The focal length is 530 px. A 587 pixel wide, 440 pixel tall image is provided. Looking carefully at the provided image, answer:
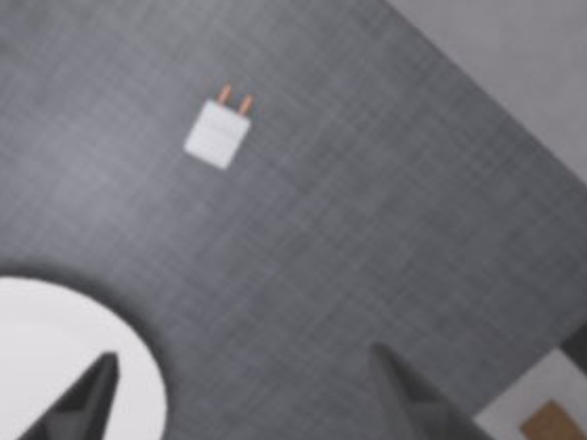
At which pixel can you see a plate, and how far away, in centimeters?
[7, 376], 48.8 centimeters

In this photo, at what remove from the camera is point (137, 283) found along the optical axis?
1.549 ft

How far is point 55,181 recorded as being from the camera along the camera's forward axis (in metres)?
0.424

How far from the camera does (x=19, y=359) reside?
482 millimetres

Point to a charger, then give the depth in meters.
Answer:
[219,130], 0.411 meters

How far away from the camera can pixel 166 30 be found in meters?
0.390

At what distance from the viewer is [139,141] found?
0.421 m

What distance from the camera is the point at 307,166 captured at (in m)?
0.450

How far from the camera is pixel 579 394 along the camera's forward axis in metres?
1.785

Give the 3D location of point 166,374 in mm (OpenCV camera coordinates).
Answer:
(-130, 149, 514)

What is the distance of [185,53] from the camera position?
1.308ft
